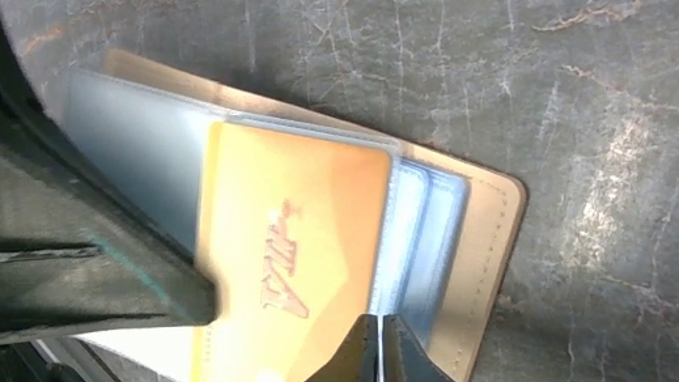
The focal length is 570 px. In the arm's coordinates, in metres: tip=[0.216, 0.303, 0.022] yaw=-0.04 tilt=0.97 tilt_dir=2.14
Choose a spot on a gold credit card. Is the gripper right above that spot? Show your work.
Gold credit card: pixel (293, 187)
Where the gripper would land: (413, 316)
Error right in the picture ≈ -0.026 m
Error up in the picture ≈ 0.037 m
Picture right, in the arm's axes = (cos(yaw), sin(yaw)) = (cos(-0.04), sin(-0.04)) = (0.999, -0.040)
Picture up, in the arm's axes = (-sin(yaw), cos(yaw)) = (0.040, 0.999)
Move = error right × picture right + error up × picture up = -0.026 × (0.999, -0.040) + 0.037 × (0.040, 0.999) = (-0.024, 0.038) m
Goal = tip + move = (0.216, 0.303) + (-0.024, 0.038) = (0.192, 0.341) m
Distance to move = √((-0.024)² + 0.038²) = 0.045 m
Lined up (within 0.02 m)? 0.045 ≥ 0.02, so no
